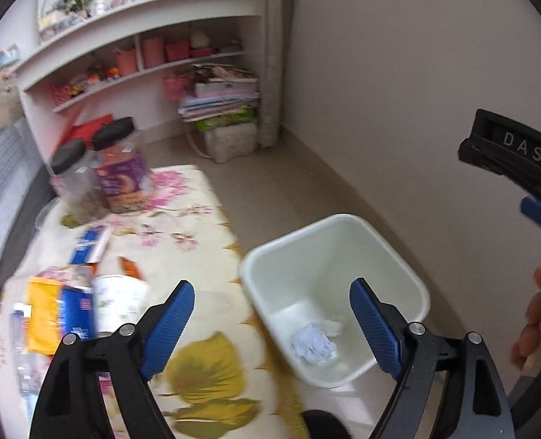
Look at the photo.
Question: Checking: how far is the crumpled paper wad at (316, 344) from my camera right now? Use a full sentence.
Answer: The camera is separated from the crumpled paper wad at (316, 344) by 0.428 m.

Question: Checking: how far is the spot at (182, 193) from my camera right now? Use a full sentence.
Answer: The camera is separated from the spot at (182, 193) by 0.422 m.

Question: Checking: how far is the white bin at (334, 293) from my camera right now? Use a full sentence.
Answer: The camera is separated from the white bin at (334, 293) by 0.473 m.

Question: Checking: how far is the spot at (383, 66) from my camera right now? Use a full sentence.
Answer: The camera is separated from the spot at (383, 66) by 0.426 m.

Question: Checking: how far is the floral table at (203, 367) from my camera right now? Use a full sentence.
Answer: The camera is separated from the floral table at (203, 367) by 0.216 m.

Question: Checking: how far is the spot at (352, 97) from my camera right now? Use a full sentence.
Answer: The camera is separated from the spot at (352, 97) by 0.578 m.

